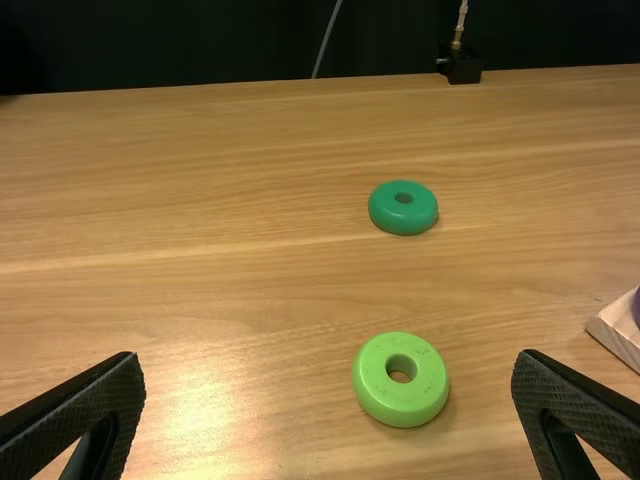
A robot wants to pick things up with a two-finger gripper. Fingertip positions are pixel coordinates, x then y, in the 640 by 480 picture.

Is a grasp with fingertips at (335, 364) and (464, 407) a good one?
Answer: Yes

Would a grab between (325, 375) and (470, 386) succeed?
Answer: Yes

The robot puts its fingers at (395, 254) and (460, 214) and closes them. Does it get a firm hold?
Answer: No

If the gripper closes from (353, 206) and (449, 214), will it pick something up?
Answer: Yes

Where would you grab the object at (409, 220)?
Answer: [[355, 205], [449, 219]]

